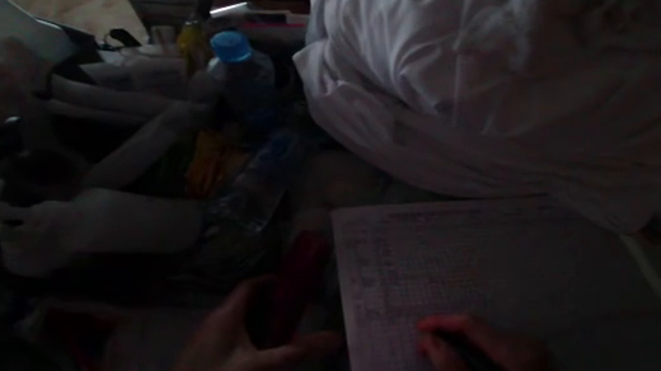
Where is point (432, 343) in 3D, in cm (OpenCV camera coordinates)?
(7.5, 15.0, 32.3)

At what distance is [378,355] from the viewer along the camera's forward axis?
360 mm

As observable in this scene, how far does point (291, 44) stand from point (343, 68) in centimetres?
17.8

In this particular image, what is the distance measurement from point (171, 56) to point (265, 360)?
1.316 feet

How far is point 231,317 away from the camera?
30.2cm

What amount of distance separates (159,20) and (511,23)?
16.94 inches

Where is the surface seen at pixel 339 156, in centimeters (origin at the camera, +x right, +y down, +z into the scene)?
(1.1, -4.7, 47.8)

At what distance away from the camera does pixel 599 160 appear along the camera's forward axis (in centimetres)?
35.0

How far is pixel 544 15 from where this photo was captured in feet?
0.784

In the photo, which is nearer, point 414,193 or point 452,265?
point 452,265

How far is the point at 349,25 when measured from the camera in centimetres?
33.6

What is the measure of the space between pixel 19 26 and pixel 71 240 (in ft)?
1.015

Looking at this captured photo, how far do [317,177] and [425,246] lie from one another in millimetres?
154

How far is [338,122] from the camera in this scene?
0.390 metres

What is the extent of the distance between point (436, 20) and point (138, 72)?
13.18 inches

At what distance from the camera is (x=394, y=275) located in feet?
1.302

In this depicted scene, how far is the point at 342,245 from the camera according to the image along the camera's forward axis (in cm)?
41.0

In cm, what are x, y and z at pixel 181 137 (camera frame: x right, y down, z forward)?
(-16.6, -7.4, 44.7)

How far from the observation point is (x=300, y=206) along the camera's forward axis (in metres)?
0.472
